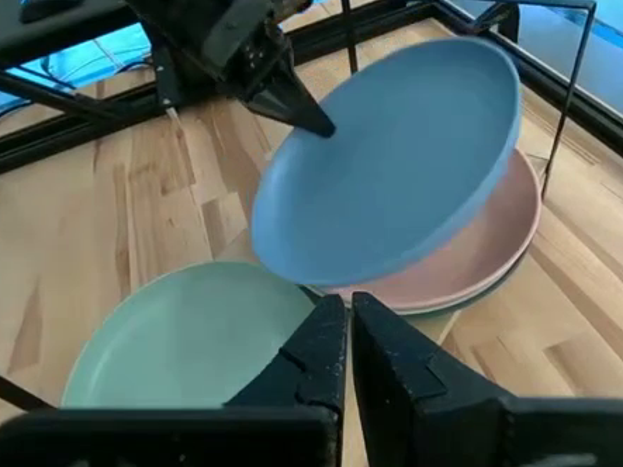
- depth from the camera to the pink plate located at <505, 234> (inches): 12.8
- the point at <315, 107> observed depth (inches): 14.2
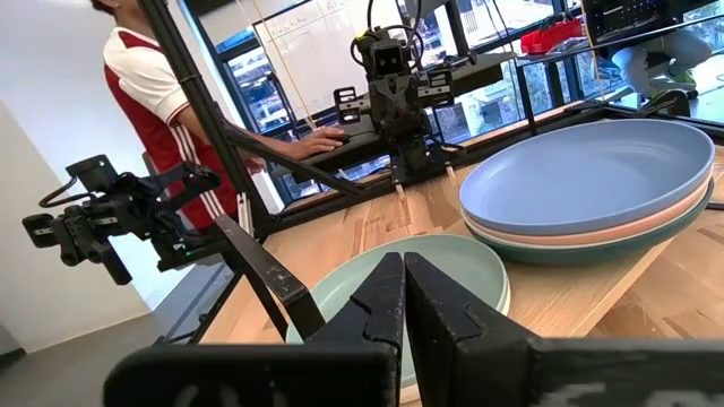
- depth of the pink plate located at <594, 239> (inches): 10.0
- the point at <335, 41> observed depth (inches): 122.5
